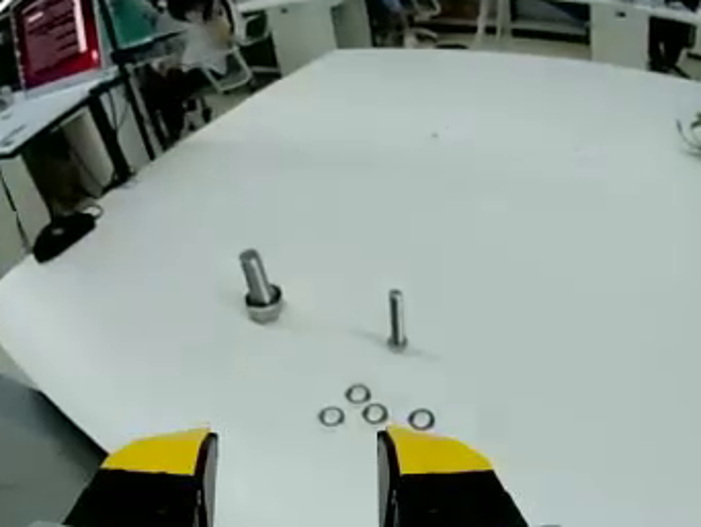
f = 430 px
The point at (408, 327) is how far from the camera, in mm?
364 millimeters
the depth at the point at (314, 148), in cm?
66.7 centimeters
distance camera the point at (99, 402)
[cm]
32.3 centimeters
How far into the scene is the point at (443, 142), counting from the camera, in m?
0.632 meters
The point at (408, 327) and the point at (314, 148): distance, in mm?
397 millimeters
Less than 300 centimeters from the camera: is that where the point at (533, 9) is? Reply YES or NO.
NO
